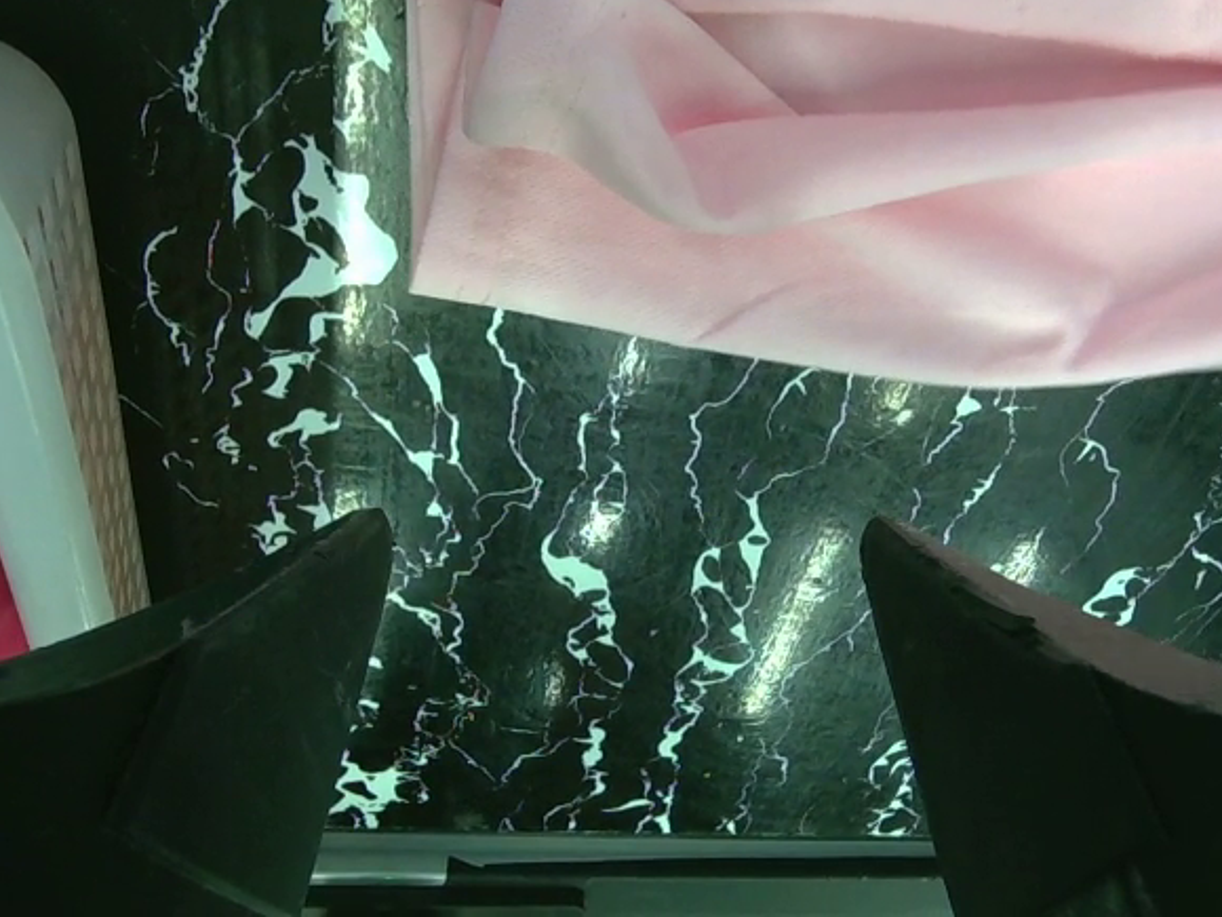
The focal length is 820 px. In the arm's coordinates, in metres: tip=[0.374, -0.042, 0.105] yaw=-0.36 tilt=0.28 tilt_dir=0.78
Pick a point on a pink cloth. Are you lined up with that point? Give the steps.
Pink cloth: at (989, 146)
Going straight down, the gripper lands at: (593, 304)
Error right in the picture ≈ 0.092 m
Error up in the picture ≈ 0.045 m
Picture right, in the arm's axes = (cos(yaw), sin(yaw)) = (cos(-0.36), sin(-0.36)) = (0.936, -0.352)
Picture up, in the arm's axes = (-sin(yaw), cos(yaw)) = (0.352, 0.936)
Move = error right · picture right + error up · picture up = 0.092 · (0.936, -0.352) + 0.045 · (0.352, 0.936) = (0.102, 0.010) m
Goal = tip + move = (0.374, -0.042) + (0.102, 0.010) = (0.476, -0.032) m
Length of the move = √(0.102² + 0.010²) = 0.102 m
Lined up (within 0.02 m)? 0.102 ≥ 0.02, so no
